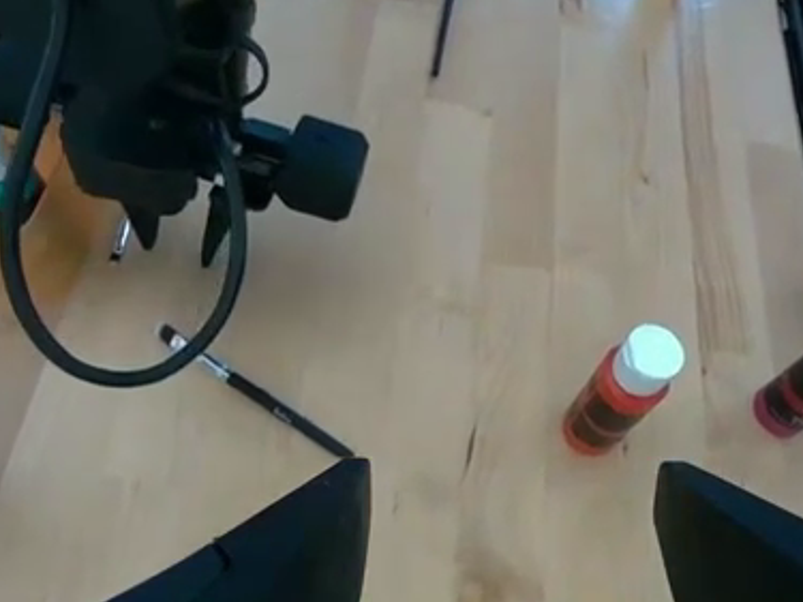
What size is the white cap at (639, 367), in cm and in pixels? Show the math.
Real size: about 3.2 cm
Opposite edges: (621, 386), (673, 334)
Apparent size = sqrt((673 - 621)^2 + (386 - 334)^2) = 74 px
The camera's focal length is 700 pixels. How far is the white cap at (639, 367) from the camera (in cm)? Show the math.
Depth = focal length * real size / apparent size = 700 * 3.2 / 74 = 30.3 cm
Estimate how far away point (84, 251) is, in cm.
40.7
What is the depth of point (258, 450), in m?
0.37
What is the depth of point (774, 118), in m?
0.52
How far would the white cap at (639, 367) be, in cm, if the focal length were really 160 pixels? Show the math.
Depth = focal length * real size / apparent size = 160 * 3.2 / 74 = 6.9 cm
